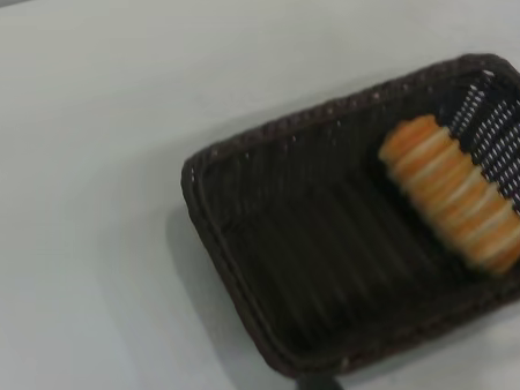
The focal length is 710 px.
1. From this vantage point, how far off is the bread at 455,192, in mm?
575 millimetres
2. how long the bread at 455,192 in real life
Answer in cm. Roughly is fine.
15 centimetres
